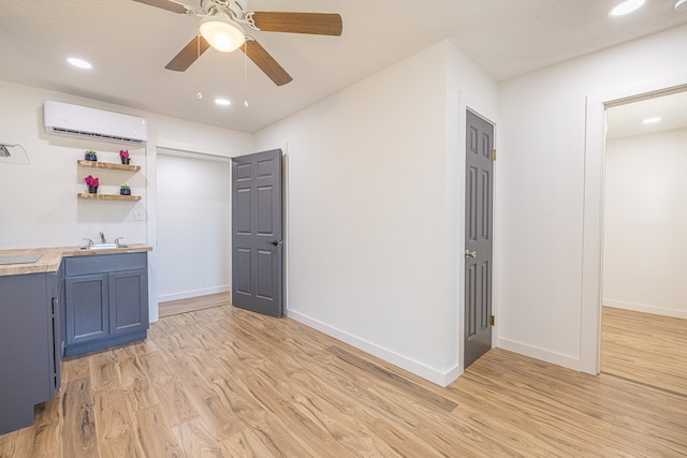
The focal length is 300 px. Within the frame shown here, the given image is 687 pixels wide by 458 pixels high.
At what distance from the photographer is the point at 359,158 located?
9.51ft

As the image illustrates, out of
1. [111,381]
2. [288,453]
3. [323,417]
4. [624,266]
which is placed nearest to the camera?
[288,453]

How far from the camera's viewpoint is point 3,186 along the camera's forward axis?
9.31 ft

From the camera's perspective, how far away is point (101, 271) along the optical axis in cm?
284

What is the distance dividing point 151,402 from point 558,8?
372 centimetres

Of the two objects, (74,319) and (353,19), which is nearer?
(353,19)

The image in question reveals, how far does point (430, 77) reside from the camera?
7.50 ft

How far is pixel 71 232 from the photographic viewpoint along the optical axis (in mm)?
3184

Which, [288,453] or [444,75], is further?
[444,75]

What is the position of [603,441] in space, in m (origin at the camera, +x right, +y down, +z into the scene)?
(1.46, 1.19, 1.66)

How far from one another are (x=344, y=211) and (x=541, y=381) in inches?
86.0

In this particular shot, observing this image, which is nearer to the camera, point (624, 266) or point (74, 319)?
point (74, 319)

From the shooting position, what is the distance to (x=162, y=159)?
4488mm

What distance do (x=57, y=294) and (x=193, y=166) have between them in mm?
3038

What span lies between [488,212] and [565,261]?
0.72 metres

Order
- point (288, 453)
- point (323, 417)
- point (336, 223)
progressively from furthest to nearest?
1. point (336, 223)
2. point (323, 417)
3. point (288, 453)

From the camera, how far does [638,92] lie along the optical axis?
7.11ft

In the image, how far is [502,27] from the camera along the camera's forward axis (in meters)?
2.05

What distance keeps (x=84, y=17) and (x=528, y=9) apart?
9.48 ft

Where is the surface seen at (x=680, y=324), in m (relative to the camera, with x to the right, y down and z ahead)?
(3.93, 1.12, 3.46)

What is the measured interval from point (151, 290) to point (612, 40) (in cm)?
508

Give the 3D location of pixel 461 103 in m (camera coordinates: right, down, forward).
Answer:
(0.92, -0.99, 2.32)

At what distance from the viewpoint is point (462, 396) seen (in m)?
2.10
